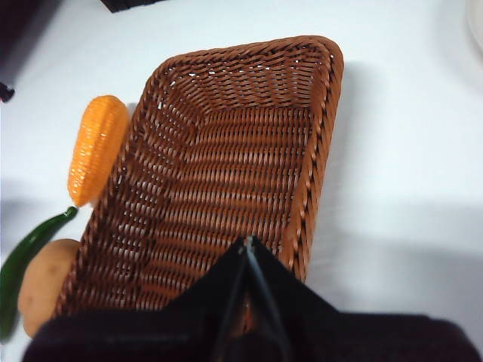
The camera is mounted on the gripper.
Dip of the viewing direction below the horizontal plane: 54°
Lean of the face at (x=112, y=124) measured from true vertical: 17°
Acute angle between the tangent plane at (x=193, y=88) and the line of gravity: 15°
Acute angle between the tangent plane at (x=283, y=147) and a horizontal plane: 1°
